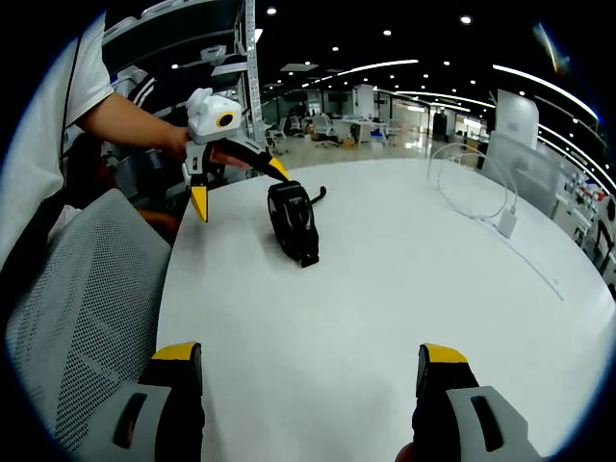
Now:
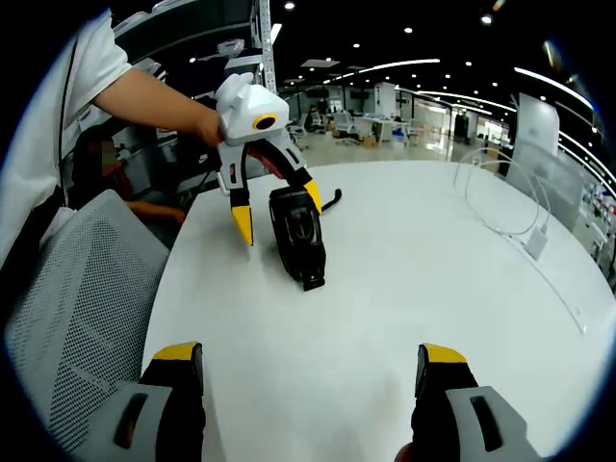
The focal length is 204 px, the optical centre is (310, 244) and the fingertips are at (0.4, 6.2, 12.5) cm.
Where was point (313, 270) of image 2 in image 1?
[308, 250]
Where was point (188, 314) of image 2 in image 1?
[196, 301]
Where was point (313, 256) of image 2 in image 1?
[308, 238]
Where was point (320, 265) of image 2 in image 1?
[314, 246]
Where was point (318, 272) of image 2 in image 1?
[312, 252]
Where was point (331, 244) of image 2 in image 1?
[322, 232]
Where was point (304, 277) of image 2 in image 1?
[302, 255]
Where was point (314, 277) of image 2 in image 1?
[310, 255]
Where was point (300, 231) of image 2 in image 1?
[298, 216]
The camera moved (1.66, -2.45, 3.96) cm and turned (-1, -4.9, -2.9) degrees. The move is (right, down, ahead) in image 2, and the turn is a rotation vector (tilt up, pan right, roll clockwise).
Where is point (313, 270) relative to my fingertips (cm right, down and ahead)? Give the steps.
Match in image 1: (308, 250)
Lens distortion: small
With the camera's turn undone = (308, 250) rotated by (1, 4.9, 2.9) degrees = (325, 247)
Parallax in y = 247 − 270 = -23 px
Pixels from centre = 247 − 244 = 3 px
Depth = (focal length × move down − pixels from centre × move ahead) ÷ parallax = (204 × (-2.45) − 3 × 3.96) ÷ (-23) = (-499.8 − 11.88) ÷ (-23) = -511.68 ÷ (-23) = 22.2 cm
Right of the camera = (x − centre x) × depth ÷ focal length = (313 − 310) × 22.2 ÷ 204 = 0.3 cm
Down from the camera = (y − centre y) × depth ÷ focal length = (270 − 244) × 22.2 ÷ 204 = 2.8 cm
Offset = (right, down, depth) − fingertips = (0.3, 2.8, 22.2) − (0.4, 6.2, 12.5) = (-0.1, -3.4, 9.7) cm
If I closed now, would that point be between the fingertips? no
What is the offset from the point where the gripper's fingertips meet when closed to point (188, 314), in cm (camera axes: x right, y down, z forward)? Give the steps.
Match in image 1: (196, 301)
Lens distortion: too large to triangulate
Depth ≈ 19.3 cm
Right of the camera ≈ -13.9 cm
Down from the camera ≈ 8.0 cm
Offset = (right, down, depth) − fingertips = (-13.9, 8.0, 19.3) − (0.4, 6.2, 12.5) = (-14.3, 1.8, 6.8) cm
If I closed now, would that point be between the fingertips? no
